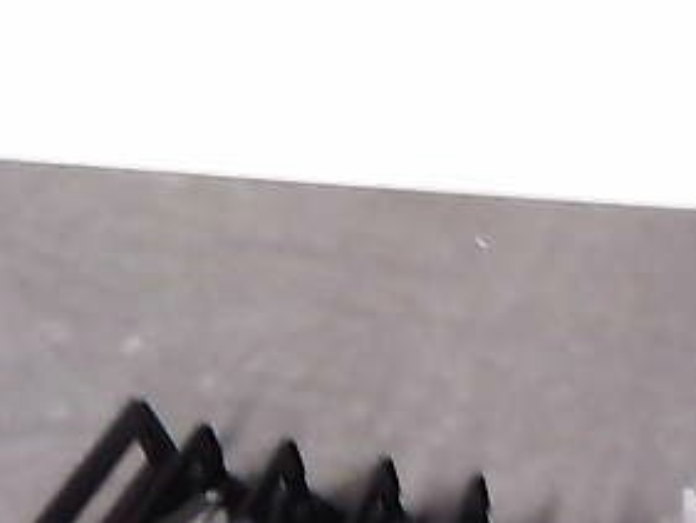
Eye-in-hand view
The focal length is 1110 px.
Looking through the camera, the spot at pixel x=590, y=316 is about 72.4cm away.
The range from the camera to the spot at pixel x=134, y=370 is 80.3cm.
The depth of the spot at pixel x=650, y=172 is 77.5cm.
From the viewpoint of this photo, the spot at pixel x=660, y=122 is 74.5cm away.
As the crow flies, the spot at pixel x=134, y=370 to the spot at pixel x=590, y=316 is 32.1cm.
